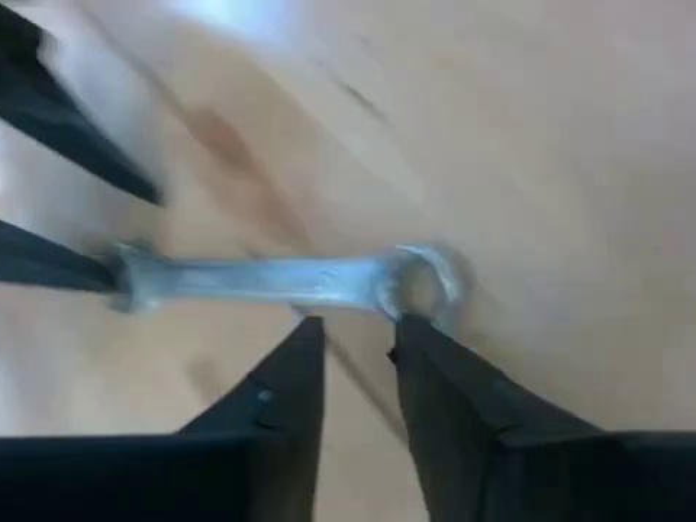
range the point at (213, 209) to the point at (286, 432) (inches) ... 4.3
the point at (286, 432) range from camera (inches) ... 2.3
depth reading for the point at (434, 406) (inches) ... 3.1
